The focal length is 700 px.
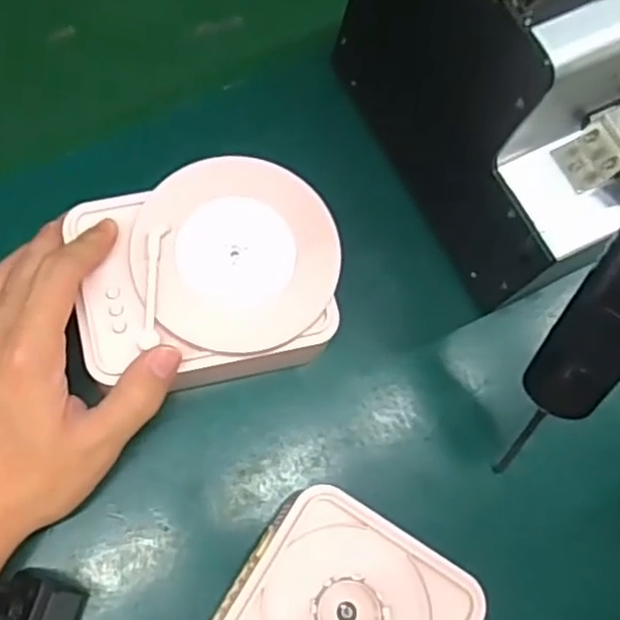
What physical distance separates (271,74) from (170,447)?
233 mm

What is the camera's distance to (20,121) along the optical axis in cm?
42.2

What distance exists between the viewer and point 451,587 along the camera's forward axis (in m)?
0.323

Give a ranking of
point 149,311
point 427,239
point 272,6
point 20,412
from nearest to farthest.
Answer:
point 20,412
point 149,311
point 427,239
point 272,6

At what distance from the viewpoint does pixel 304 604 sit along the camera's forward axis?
311mm

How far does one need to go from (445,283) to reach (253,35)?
20.0 cm

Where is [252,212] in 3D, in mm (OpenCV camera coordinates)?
(-31, -49, 356)

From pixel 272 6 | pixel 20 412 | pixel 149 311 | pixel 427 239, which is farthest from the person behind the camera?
pixel 272 6

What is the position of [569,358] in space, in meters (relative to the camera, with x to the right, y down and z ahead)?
(0.109, 0.021, 0.318)

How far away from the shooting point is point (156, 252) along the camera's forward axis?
34.0 cm

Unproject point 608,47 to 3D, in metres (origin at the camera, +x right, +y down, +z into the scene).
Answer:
(0.118, -0.105, 0.303)

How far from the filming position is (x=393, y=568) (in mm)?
321

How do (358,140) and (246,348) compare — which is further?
(358,140)

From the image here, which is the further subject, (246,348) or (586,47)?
(246,348)

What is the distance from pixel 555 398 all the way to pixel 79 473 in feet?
0.710

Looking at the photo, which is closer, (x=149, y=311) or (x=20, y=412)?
(x=20, y=412)

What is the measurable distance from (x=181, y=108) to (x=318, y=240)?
14.3 centimetres

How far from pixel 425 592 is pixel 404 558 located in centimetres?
1.7

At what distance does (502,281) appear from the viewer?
1.248 ft

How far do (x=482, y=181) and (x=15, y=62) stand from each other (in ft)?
0.980

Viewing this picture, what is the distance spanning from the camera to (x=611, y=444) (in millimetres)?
417

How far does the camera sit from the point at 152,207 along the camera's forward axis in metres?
0.346

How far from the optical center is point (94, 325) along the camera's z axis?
333 mm
